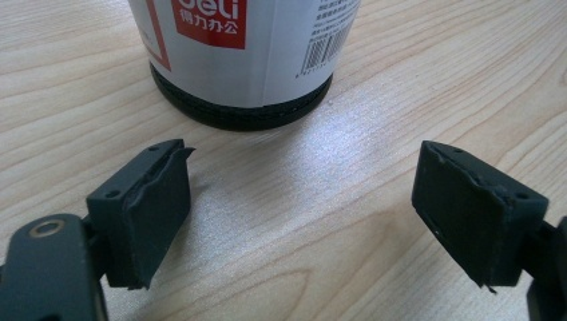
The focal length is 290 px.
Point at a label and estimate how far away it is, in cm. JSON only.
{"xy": [246, 52], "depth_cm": 8.4}
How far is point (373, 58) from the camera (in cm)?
15.0
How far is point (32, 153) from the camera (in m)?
0.103
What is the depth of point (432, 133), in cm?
13.2
